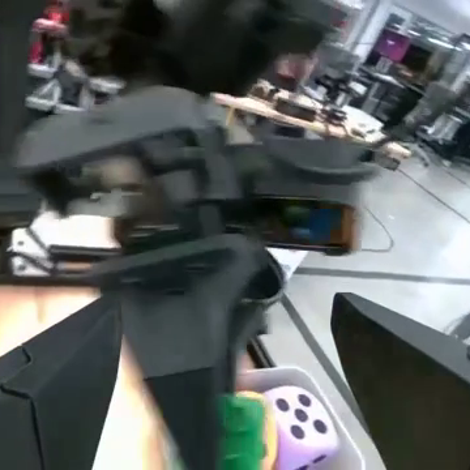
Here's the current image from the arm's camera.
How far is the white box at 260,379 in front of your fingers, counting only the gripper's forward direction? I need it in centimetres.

31.4 cm forward.

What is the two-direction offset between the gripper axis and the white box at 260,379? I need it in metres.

Move 0.077 m right and 0.279 m down.

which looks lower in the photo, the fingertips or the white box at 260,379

The white box at 260,379 is lower in the photo.

